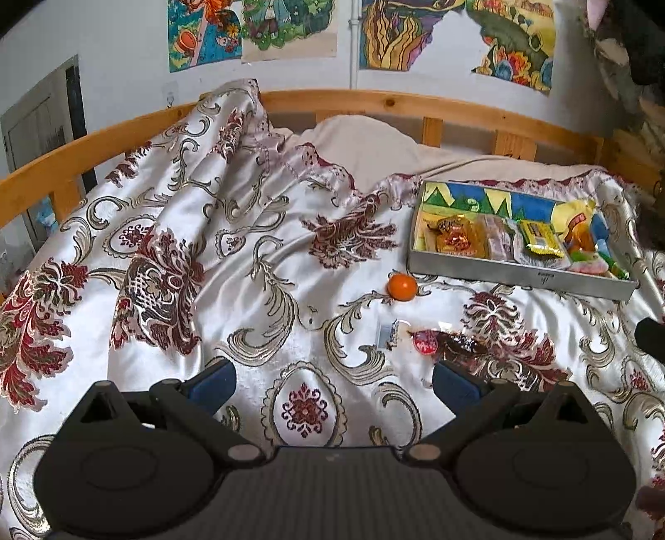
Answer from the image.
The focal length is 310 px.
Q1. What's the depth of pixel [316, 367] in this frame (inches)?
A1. Approx. 9.6 in

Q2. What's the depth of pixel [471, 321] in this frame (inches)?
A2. Approx. 11.9 in

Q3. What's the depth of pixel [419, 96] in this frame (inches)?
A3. Approx. 23.6 in

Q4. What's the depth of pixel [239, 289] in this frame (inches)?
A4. Approx. 12.0 in

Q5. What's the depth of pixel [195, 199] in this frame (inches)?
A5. Approx. 13.2 in

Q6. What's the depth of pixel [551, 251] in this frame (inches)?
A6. Approx. 13.3 in

